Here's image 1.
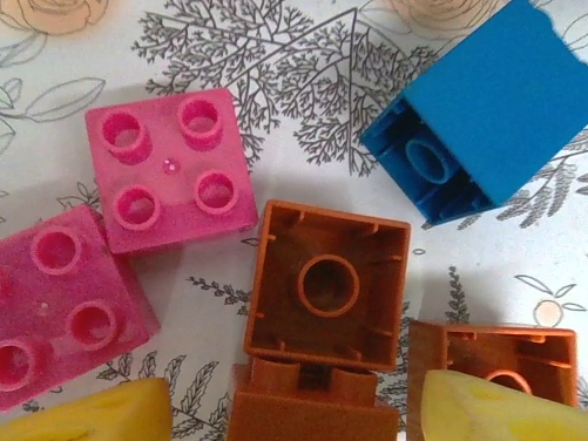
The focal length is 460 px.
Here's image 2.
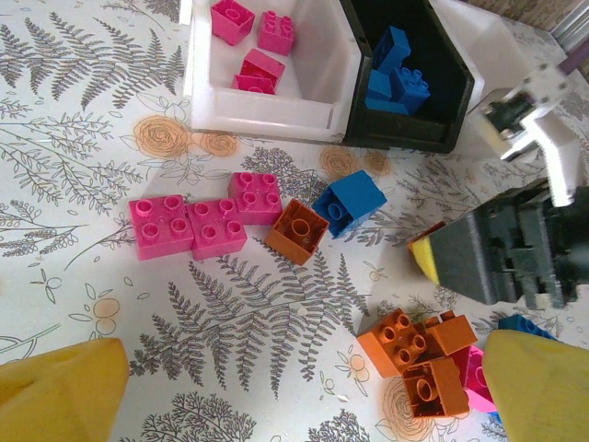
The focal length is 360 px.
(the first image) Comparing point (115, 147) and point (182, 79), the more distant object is point (182, 79).
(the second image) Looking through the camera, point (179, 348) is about 20.0 centimeters away.
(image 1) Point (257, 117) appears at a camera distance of 12.1 centimeters.
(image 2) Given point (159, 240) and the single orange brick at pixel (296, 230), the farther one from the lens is the single orange brick at pixel (296, 230).
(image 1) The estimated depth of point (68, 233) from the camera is 8.7 centimeters.
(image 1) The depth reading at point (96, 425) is 7.1 centimeters.
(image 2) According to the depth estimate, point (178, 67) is 30.2 centimeters from the camera.
